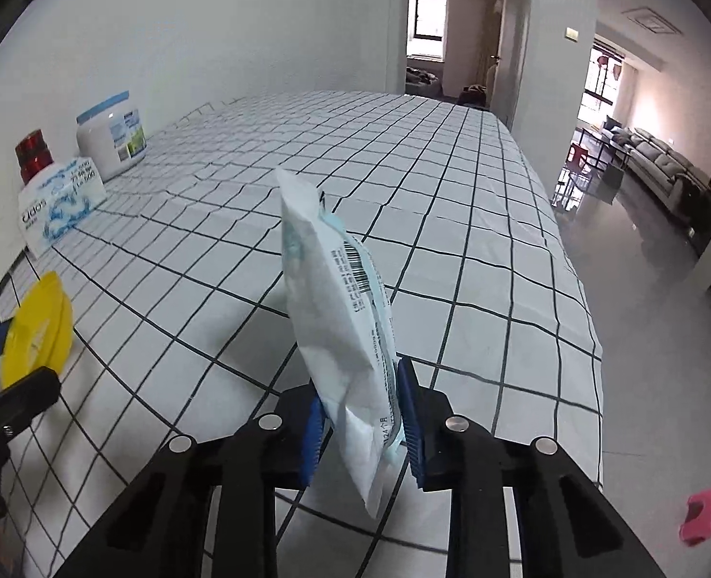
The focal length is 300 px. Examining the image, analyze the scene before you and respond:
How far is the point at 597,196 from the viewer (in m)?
2.08

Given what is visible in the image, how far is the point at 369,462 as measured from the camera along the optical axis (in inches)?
3.44

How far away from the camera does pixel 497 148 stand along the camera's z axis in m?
0.41

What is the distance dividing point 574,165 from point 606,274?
217.9 centimetres

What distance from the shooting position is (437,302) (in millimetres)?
182

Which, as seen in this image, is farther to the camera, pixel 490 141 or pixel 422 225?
pixel 490 141

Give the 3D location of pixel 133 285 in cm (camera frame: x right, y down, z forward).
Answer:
(-18.4, -0.5, 19.5)

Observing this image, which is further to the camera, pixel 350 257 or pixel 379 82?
pixel 379 82

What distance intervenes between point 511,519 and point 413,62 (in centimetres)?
598.6

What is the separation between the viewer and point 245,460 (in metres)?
0.06

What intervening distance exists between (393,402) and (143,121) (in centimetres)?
83.8

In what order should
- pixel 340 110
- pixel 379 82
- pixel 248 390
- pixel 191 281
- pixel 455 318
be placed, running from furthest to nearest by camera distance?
pixel 379 82 → pixel 340 110 → pixel 191 281 → pixel 455 318 → pixel 248 390

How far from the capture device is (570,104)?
3.907 ft

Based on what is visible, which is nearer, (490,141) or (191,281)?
(191,281)

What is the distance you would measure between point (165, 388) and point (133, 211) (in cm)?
26.7

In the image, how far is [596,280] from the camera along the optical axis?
4.161ft

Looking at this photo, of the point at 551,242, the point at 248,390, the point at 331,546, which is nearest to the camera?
the point at 331,546

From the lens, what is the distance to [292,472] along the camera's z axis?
2.37 inches

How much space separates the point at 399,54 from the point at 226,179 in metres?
1.88

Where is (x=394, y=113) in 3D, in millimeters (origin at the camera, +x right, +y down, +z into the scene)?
(77, -361, 530)

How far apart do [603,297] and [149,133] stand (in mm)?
2020

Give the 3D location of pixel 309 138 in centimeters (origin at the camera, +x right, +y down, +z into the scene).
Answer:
(-7.0, -22.8, 40.4)

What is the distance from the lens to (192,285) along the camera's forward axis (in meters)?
0.20
